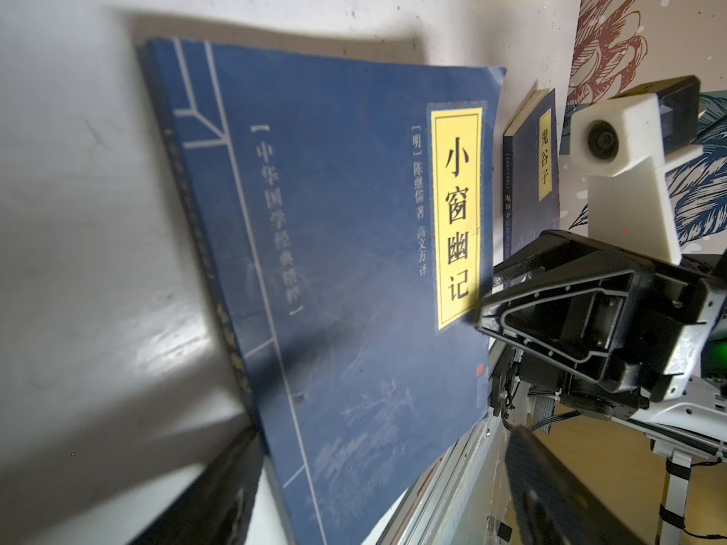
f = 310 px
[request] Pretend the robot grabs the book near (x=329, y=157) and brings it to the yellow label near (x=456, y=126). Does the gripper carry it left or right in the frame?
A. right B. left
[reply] A.
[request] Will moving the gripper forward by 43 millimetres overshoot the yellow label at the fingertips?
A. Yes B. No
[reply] B.
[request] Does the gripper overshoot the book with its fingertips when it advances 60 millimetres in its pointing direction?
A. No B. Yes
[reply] B.
